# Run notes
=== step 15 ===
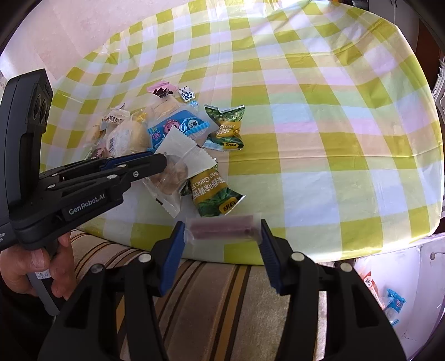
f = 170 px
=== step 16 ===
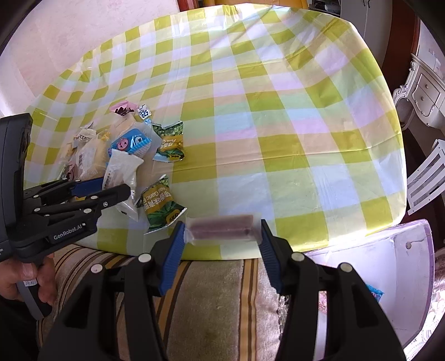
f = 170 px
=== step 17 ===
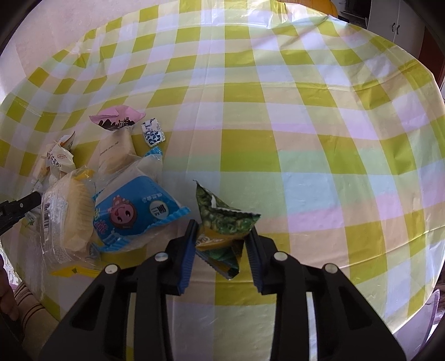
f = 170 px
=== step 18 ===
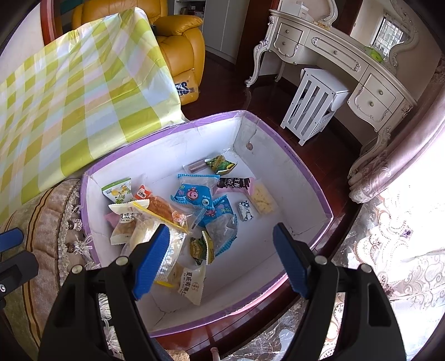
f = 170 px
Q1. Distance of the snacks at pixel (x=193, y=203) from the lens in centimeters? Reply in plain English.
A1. Relative to the camera, the snacks at pixel (x=193, y=203) sit at a depth of 27.8 centimeters.

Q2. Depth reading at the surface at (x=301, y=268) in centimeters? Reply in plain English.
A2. The camera's distance to the surface at (x=301, y=268) comes out to 6.7 centimeters.

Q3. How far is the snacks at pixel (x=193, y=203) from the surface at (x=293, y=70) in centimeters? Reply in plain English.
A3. Between the snacks at pixel (x=193, y=203) and the surface at (x=293, y=70), the distance is 173.5 centimeters.

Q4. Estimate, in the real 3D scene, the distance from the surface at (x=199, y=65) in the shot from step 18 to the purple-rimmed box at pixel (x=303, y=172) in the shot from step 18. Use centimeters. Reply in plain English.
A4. The real-world distance between the surface at (x=199, y=65) in the shot from step 18 and the purple-rimmed box at pixel (x=303, y=172) in the shot from step 18 is approximately 105.4 centimeters.

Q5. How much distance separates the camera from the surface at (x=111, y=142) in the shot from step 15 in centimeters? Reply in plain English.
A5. From where the picture was taken, the surface at (x=111, y=142) in the shot from step 15 is about 20.0 centimeters away.

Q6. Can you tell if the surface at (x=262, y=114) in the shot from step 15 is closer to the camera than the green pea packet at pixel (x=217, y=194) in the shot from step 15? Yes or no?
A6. no

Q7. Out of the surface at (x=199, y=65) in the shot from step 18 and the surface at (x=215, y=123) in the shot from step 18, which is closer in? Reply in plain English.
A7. Of the surface at (x=199, y=65) in the shot from step 18 and the surface at (x=215, y=123) in the shot from step 18, the one in front from the camera's view is the surface at (x=215, y=123) in the shot from step 18.

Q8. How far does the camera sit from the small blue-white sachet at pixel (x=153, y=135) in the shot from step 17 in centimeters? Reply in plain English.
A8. From the lens, the small blue-white sachet at pixel (x=153, y=135) in the shot from step 17 is about 16.3 centimeters away.

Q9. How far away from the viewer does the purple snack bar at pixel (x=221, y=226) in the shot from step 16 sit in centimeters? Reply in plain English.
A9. The z-distance from the camera to the purple snack bar at pixel (x=221, y=226) in the shot from step 16 is 11.4 centimeters.

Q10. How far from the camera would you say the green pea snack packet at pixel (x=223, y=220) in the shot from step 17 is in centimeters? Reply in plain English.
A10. The range from the camera to the green pea snack packet at pixel (x=223, y=220) in the shot from step 17 is 9.5 centimeters.

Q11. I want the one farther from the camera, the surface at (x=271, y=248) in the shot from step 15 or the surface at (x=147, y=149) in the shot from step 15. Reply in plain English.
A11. Out of the surface at (x=271, y=248) in the shot from step 15 and the surface at (x=147, y=149) in the shot from step 15, the one further from the camera is the surface at (x=147, y=149) in the shot from step 15.

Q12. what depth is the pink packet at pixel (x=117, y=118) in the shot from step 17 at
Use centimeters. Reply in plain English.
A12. From where the picture was taken, the pink packet at pixel (x=117, y=118) in the shot from step 17 is about 15.0 centimeters away.

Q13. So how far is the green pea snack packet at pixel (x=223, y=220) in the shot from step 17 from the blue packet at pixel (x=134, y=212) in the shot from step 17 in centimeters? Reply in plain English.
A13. The green pea snack packet at pixel (x=223, y=220) in the shot from step 17 and the blue packet at pixel (x=134, y=212) in the shot from step 17 are 5.3 centimeters apart.

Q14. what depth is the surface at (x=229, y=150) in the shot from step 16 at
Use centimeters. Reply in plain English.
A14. Along the camera's viewing axis, the surface at (x=229, y=150) in the shot from step 16 is 21.4 centimeters out.

